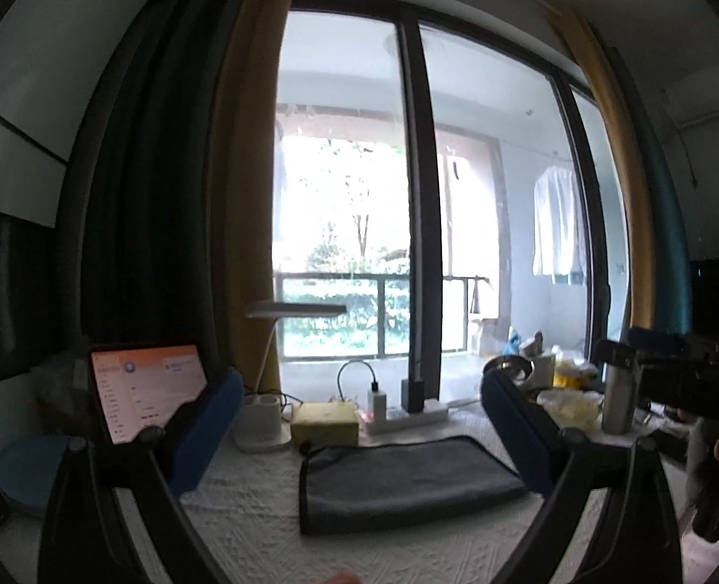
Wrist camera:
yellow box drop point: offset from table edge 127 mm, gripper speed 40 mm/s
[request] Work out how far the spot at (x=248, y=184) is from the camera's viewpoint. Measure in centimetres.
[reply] 54.4 cm
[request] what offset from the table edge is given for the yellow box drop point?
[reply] 127 mm
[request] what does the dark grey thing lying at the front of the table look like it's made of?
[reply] It looks like soft fabric.
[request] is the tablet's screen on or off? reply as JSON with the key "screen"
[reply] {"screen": "on"}
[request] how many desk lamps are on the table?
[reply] There is one desk lamp.
